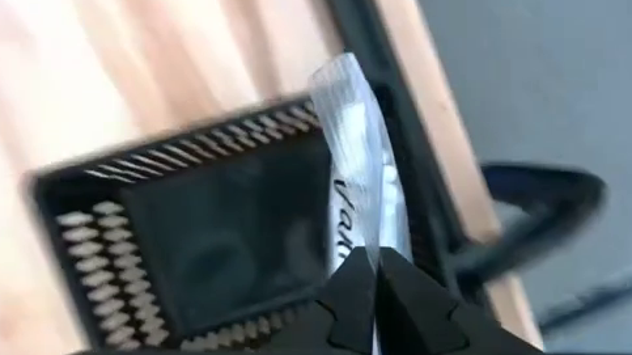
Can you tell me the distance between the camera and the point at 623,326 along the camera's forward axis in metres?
1.07

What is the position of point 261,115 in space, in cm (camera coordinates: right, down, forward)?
(-2.3, -2.6, 18.3)

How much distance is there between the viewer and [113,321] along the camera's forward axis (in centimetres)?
18.8

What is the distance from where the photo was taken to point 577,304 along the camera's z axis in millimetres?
1058

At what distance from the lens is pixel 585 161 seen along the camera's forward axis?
1032 millimetres

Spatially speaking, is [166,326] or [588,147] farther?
[588,147]

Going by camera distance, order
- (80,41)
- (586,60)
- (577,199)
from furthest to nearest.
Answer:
(586,60) > (80,41) > (577,199)

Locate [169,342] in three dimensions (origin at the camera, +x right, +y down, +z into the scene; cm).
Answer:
(-7.7, 8.7, 22.3)

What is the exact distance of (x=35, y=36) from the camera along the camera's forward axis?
221 mm

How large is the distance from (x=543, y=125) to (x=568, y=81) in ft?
0.40

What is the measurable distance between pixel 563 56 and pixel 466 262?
40.35 inches

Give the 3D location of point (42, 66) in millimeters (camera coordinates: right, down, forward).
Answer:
(-138, -56, 222)

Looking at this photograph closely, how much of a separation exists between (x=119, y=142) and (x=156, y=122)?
22 millimetres

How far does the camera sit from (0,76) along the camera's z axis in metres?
0.22

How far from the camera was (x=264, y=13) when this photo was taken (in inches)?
8.91

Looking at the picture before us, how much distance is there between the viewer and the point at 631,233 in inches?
41.51

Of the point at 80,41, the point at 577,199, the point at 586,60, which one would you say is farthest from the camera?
the point at 586,60

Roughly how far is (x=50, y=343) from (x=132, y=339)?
69mm

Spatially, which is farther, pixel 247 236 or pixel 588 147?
pixel 588 147

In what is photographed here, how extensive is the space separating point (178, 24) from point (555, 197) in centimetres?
21.1

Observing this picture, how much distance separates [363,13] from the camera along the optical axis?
0.707 ft

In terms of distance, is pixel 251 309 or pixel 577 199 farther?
pixel 251 309

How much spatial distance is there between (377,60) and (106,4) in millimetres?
140
